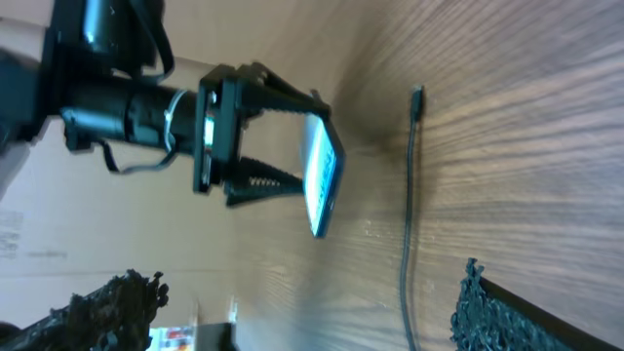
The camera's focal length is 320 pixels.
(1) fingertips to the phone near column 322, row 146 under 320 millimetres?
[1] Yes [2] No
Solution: 1
